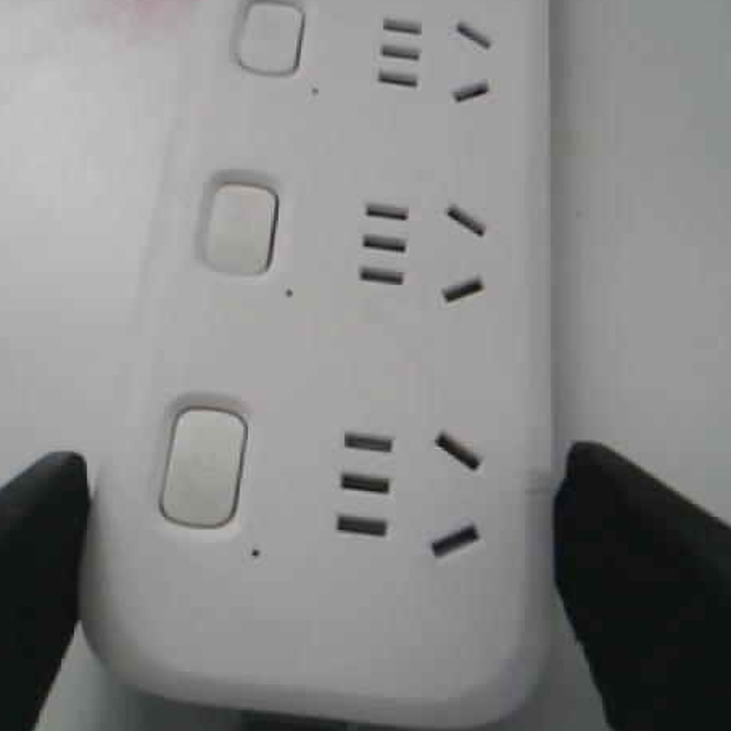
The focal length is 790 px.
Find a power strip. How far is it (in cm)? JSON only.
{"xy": [321, 540], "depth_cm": 10.8}
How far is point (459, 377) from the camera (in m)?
0.119
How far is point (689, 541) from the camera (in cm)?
9.0
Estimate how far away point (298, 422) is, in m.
0.114
